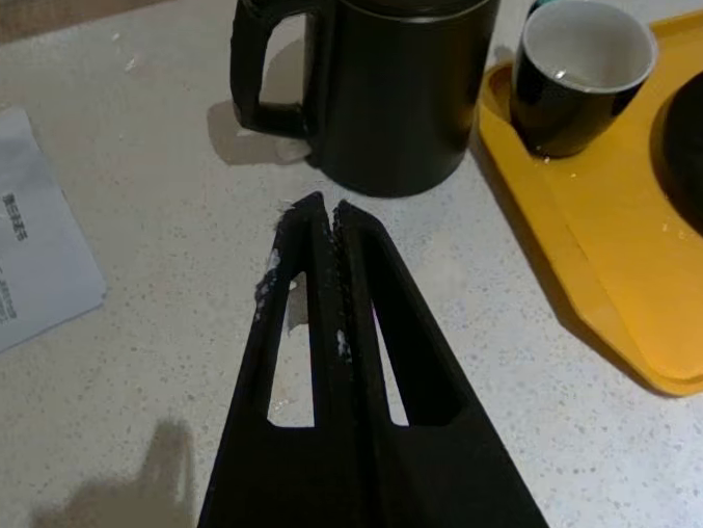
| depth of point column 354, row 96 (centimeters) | 44 |
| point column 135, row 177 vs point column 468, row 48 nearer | point column 468, row 48 |
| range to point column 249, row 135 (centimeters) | 56 |
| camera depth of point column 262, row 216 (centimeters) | 52 |
